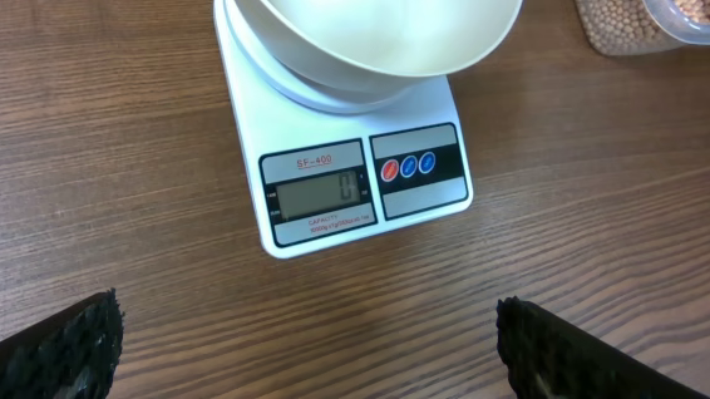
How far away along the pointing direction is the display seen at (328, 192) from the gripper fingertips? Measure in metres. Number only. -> 0.148
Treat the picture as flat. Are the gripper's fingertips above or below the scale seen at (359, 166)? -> below
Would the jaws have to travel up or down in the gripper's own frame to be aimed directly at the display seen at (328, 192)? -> down
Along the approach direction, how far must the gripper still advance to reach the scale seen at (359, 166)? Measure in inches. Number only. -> 6.4
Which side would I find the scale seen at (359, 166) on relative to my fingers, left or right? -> right
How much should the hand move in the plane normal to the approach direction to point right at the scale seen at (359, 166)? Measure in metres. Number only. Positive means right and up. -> 0.025, -0.037
